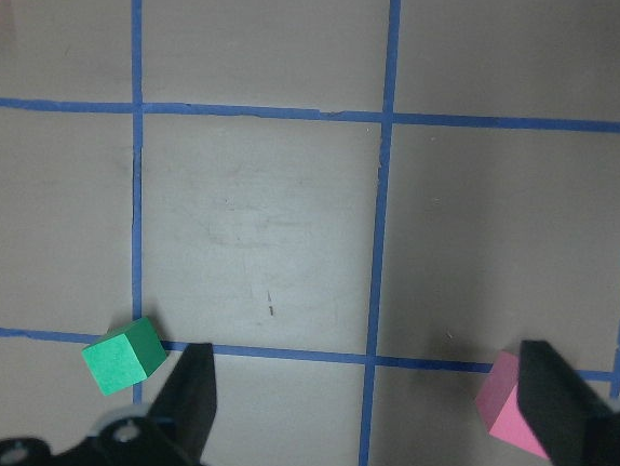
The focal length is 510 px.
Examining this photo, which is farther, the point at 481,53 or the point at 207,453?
the point at 207,453

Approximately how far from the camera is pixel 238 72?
475 millimetres

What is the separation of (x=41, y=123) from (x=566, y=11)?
501 mm

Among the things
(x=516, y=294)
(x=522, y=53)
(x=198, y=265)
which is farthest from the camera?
(x=198, y=265)

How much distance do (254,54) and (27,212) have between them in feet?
0.909

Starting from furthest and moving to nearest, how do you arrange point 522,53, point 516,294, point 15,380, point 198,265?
point 15,380, point 198,265, point 516,294, point 522,53

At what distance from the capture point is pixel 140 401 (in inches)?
21.02

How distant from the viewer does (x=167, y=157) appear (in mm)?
494

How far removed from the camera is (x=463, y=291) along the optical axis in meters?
0.481

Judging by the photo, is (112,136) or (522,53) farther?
(112,136)

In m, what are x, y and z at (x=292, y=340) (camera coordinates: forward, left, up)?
(0.507, 0.018, -0.107)

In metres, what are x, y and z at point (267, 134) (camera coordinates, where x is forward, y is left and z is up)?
(0.480, 0.040, 0.093)

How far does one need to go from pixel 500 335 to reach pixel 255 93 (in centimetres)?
32.9

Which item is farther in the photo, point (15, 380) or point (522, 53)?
point (15, 380)

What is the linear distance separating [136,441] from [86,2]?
0.494 meters

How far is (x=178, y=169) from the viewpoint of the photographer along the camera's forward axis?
494 mm

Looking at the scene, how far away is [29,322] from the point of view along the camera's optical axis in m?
0.534

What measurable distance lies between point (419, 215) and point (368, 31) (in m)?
0.175

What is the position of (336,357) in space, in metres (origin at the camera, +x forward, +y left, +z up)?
(0.504, -0.026, -0.124)

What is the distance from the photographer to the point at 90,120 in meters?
0.497

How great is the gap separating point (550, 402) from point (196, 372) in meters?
0.087

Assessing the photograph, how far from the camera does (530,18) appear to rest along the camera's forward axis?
0.439m

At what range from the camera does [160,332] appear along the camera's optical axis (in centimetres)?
52.0
